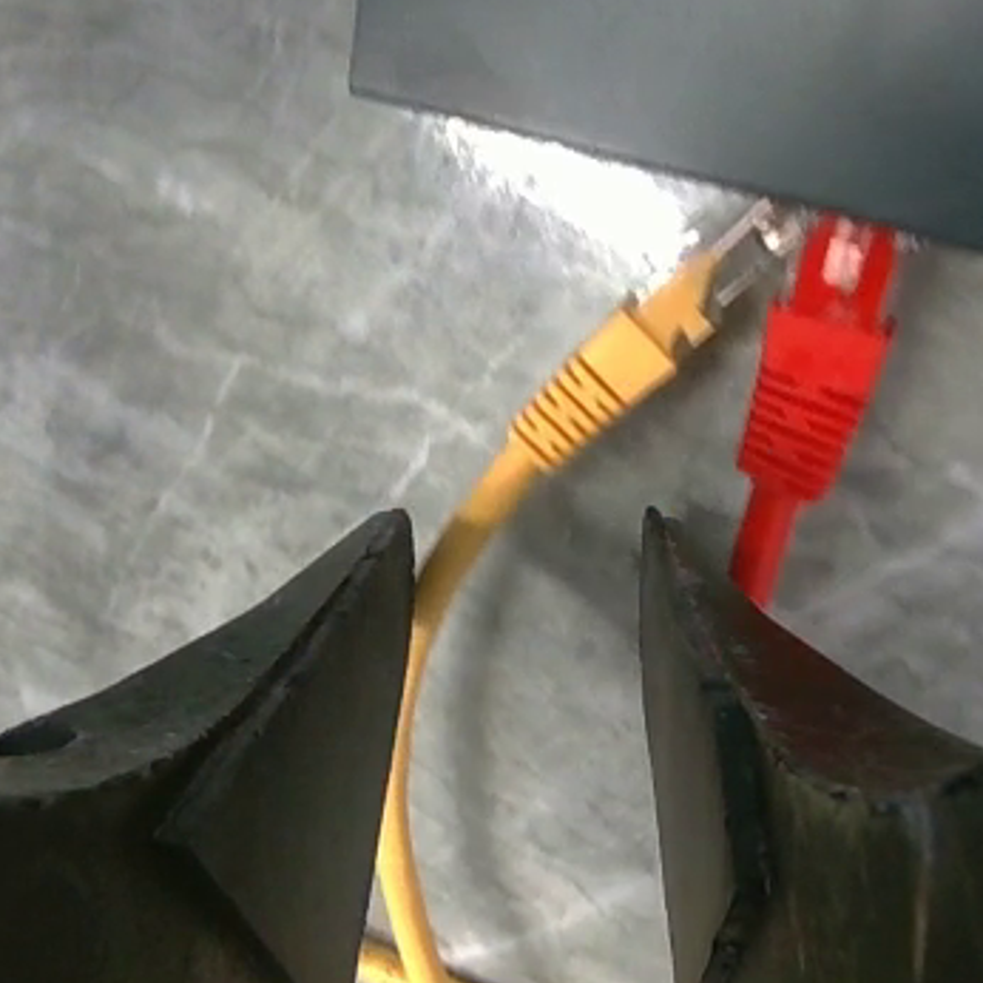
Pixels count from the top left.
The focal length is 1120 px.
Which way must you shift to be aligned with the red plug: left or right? That's right.
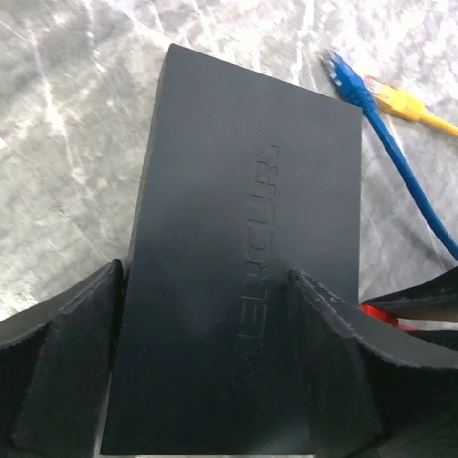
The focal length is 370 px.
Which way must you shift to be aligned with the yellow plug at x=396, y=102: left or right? That's right.
